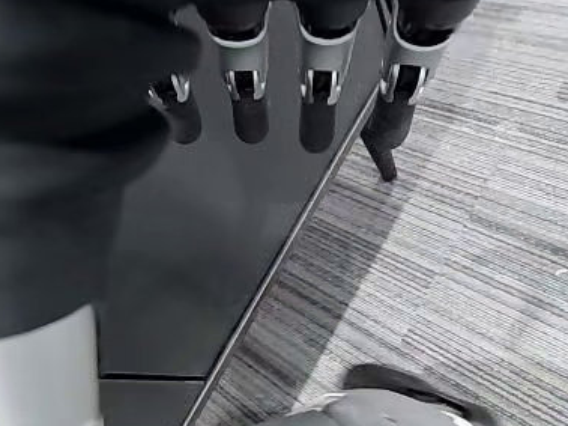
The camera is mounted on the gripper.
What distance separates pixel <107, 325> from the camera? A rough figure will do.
It's roughly 314 mm from the lens.
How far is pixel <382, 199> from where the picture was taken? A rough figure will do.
Pixel <382, 199> sits about 682 mm away.
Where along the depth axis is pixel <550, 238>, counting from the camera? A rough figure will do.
It's 578 mm away.
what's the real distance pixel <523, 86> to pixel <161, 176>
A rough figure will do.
roughly 556 mm
